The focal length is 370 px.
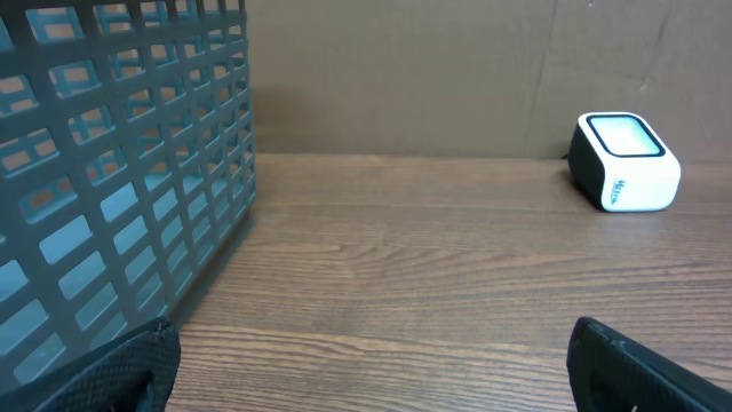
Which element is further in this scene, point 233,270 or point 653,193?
point 653,193

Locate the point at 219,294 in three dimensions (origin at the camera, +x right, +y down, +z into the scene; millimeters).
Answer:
(-138, 82, 346)

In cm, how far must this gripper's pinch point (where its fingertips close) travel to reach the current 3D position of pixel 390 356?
20.7

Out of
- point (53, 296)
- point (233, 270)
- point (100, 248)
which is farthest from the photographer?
point (233, 270)

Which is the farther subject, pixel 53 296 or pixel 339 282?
pixel 339 282

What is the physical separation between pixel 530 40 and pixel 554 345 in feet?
1.376

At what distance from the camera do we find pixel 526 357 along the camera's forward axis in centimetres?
28.1

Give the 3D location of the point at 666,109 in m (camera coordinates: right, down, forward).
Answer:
(0.438, -0.144, 0.538)

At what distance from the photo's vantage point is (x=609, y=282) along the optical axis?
34.9 centimetres

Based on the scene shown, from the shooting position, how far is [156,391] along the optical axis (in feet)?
0.283

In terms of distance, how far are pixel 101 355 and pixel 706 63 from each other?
71.0cm

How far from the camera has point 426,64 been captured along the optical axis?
0.552 meters

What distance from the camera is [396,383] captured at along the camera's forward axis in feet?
0.869

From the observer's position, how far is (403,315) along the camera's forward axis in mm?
320

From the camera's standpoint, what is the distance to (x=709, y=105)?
1.735ft

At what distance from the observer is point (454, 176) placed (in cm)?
55.0

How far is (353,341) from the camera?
0.297 m

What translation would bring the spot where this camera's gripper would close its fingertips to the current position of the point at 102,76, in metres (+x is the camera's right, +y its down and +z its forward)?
(-0.133, -0.100, 0.091)

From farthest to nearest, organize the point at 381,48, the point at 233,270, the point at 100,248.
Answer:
1. the point at 381,48
2. the point at 233,270
3. the point at 100,248

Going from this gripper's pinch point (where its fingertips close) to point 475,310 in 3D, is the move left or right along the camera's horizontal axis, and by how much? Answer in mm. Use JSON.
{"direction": "right", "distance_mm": 95}

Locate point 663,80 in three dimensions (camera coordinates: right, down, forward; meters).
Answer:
(0.420, -0.179, 0.520)

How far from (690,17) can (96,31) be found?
0.652m

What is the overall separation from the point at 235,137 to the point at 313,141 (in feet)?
0.928

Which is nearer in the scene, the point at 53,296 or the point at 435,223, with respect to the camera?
the point at 53,296

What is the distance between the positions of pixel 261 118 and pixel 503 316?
491 millimetres

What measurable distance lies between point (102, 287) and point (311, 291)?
176mm

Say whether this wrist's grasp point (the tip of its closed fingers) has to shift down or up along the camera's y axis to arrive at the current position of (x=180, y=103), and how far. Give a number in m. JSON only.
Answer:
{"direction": "up", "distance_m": 0.105}
